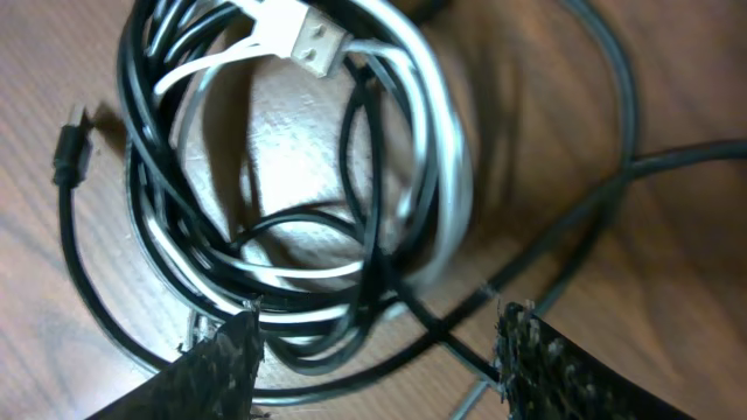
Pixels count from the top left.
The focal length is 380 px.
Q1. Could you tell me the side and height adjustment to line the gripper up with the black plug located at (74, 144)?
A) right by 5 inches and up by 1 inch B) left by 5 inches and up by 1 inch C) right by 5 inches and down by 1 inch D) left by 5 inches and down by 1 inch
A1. B

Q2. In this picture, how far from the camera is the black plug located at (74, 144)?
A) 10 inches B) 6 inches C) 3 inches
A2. B

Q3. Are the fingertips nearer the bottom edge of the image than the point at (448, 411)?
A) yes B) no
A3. B

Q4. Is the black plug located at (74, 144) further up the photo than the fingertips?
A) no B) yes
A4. B

